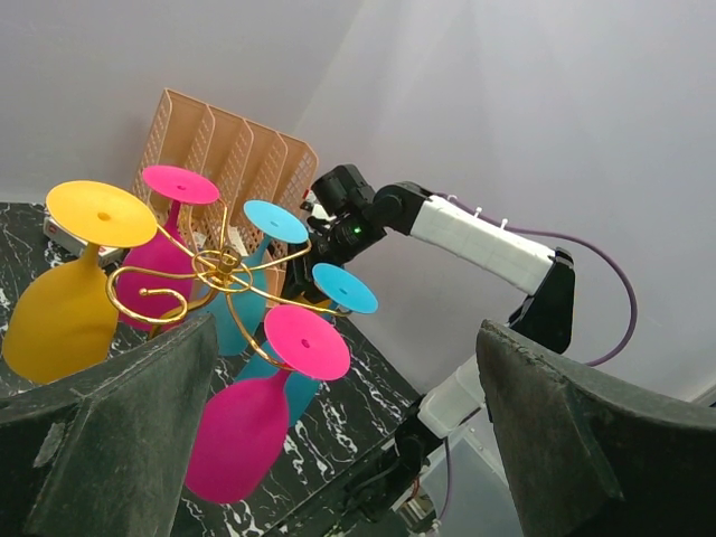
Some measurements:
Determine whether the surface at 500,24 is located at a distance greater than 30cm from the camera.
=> Yes
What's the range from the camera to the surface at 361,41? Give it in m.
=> Approx. 1.015m
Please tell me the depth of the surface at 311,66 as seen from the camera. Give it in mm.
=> Approx. 1057mm
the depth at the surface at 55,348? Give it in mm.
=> Approx. 351mm
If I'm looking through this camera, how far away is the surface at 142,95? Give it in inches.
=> Approx. 32.7in
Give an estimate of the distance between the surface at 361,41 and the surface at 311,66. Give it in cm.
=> Approx. 13.4cm
